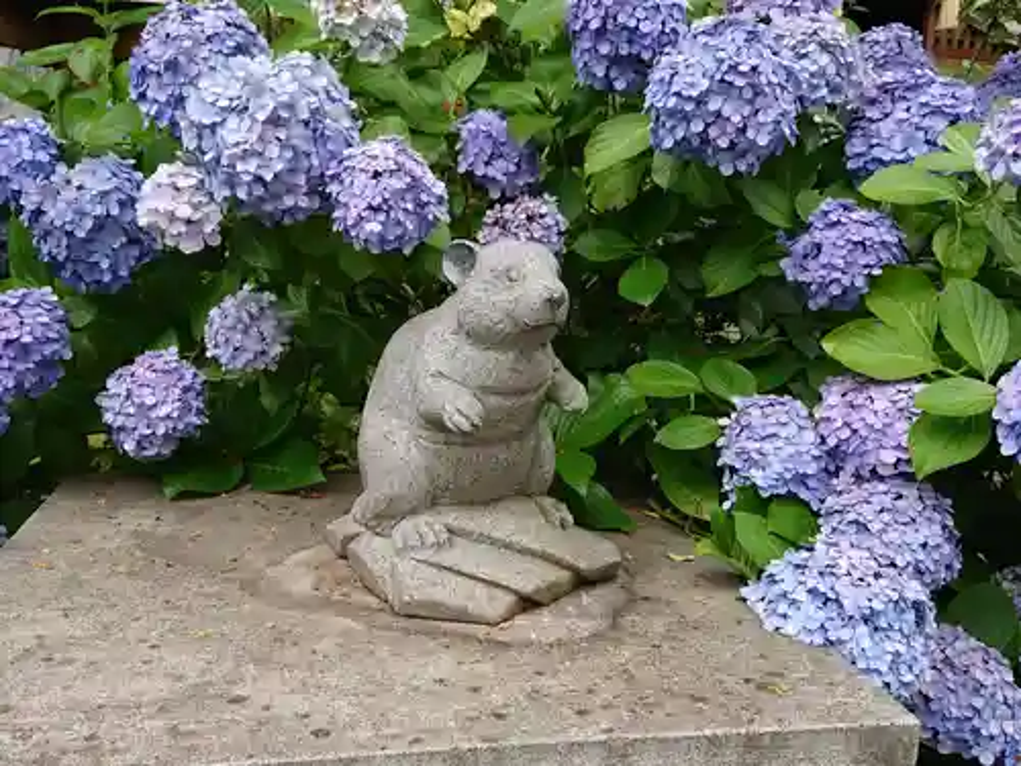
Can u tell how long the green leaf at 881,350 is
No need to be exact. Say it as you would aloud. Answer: Thirteen centimetres
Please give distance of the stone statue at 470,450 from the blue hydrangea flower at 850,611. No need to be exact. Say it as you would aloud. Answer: Forty-three centimetres
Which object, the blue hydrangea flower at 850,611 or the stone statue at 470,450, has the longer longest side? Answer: The stone statue
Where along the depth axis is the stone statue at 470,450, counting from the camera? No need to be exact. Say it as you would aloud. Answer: Two hundred two centimetres
